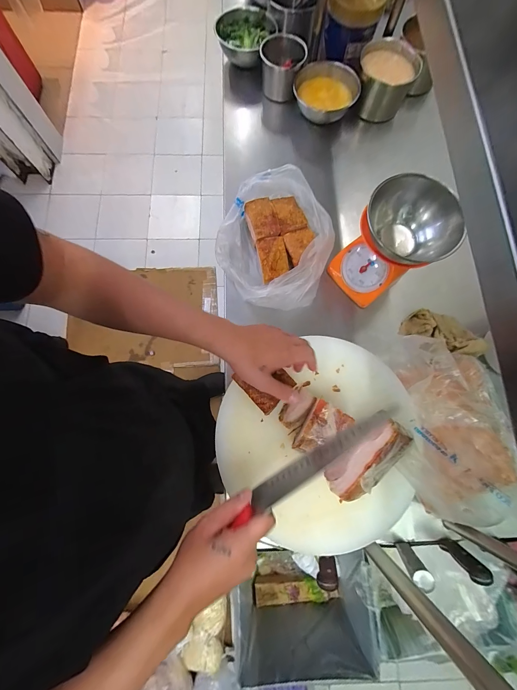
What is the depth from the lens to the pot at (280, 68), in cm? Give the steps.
Edge pixels: (282, 33), (282, 103)
Actual size across the view ≈ 19.1 cm
Size in pixels = 103 − 33 = 70 px
Focal length ≈ 280 px
Distance = focal length × actual size / size in pixels = 280 × 19.1 / 70 = 76.4 cm
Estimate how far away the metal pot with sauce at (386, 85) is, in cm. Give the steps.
Edge pixels: (389, 37), (389, 121)
Actual size across the view ≈ 22.8 cm
Size in pixels = 121 − 37 = 84 px
Distance = focal length × actual size / size in pixels = 280 × 22.8 / 84 = 76.0 cm
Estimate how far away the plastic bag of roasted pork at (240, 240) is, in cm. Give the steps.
Edge pixels: (285, 164), (285, 310)
Actual size across the view ≈ 33.5 cm
Size in pixels = 310 − 164 = 146 px
Distance = focal length × actual size / size in pixels = 280 × 33.5 / 146 = 64.2 cm
